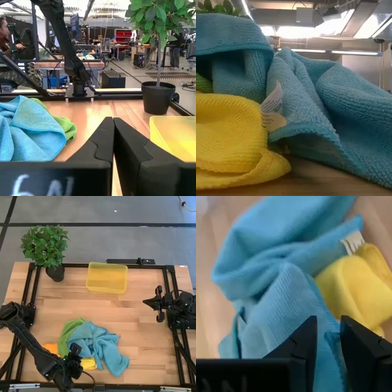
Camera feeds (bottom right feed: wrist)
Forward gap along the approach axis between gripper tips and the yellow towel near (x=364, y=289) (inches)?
2.9 inches

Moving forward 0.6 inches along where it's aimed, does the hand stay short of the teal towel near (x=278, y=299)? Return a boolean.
true

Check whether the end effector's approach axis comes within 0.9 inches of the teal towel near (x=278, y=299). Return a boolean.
false

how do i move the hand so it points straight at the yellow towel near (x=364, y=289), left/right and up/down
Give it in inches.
1.7 inches to the right and 0.0 inches up

